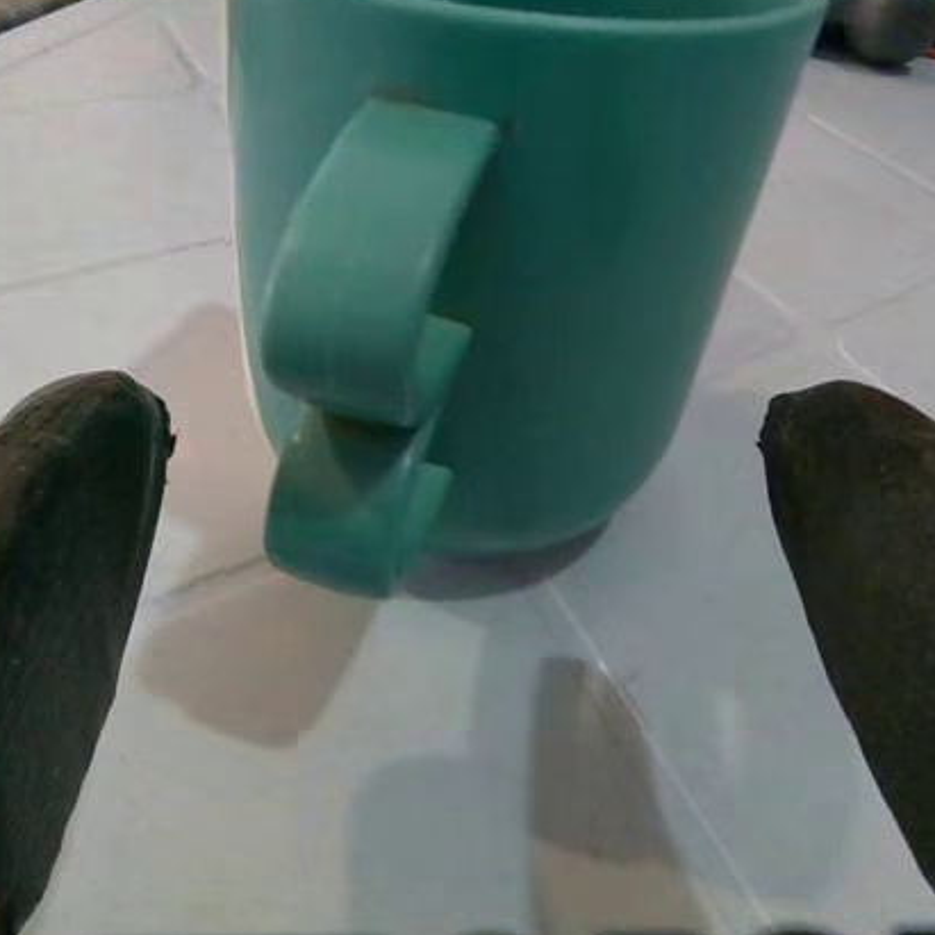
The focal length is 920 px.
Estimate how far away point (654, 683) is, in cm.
14.5
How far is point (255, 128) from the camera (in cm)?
11.6
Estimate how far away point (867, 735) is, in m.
0.08
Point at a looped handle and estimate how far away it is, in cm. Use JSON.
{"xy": [376, 267], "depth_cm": 8.6}
